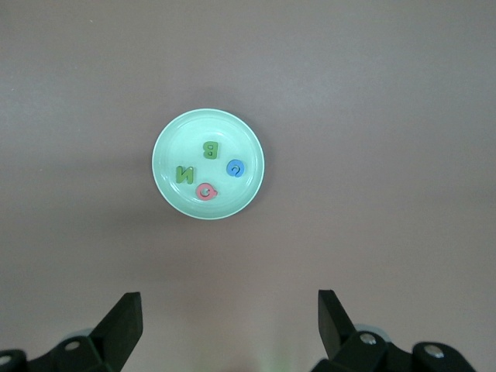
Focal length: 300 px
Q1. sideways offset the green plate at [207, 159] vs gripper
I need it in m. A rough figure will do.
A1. left 0.06 m

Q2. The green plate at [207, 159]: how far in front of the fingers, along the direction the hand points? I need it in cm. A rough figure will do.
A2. 40 cm

